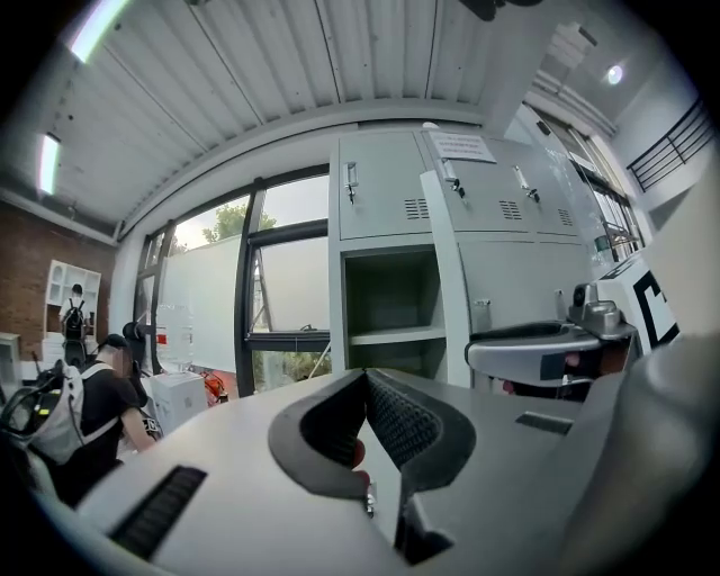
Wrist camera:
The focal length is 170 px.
Question: Depth reading at the spot at pixel (469, 298)? Answer in a sentence.
Answer: The camera sees the spot at pixel (469, 298) at a depth of 348 mm.

Question: How far does the camera sit from the spot at pixel (444, 159)? Answer in a sentence.
Answer: The spot at pixel (444, 159) is at a depth of 421 mm.

Question: Quick sanity check: the spot at pixel (267, 340) more than 600 mm out from the camera? Yes or no?
Answer: Yes.

Question: Is the spot at pixel (296, 313) at a shallower depth than the spot at pixel (404, 424)? Yes or no?
Answer: No.

Question: Which one is farther, camera-wise: the spot at pixel (297, 368) or the spot at pixel (372, 233)? Answer in a sentence.
Answer: Measured from the camera, the farther of the spot at pixel (297, 368) and the spot at pixel (372, 233) is the spot at pixel (297, 368).

Question: Say how far the spot at pixel (372, 233) is from the spot at pixel (469, 298). Answer in a sentence.
Answer: The straight-line distance between the spot at pixel (372, 233) and the spot at pixel (469, 298) is 274 mm.

